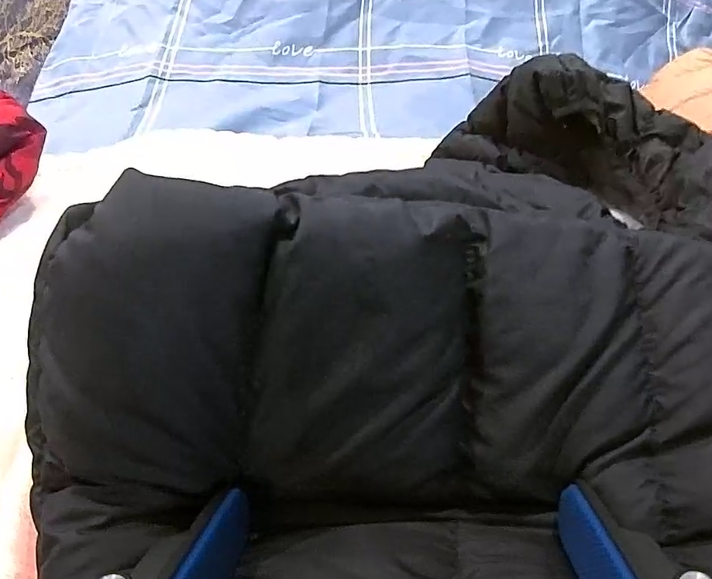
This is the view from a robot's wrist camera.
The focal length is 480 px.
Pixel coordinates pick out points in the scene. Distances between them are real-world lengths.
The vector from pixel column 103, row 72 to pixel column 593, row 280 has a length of 77.6 centimetres.
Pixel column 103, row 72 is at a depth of 63.2 centimetres.
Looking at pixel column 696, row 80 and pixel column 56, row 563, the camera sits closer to pixel column 56, row 563.
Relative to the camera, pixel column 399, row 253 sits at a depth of 11.4 centimetres.
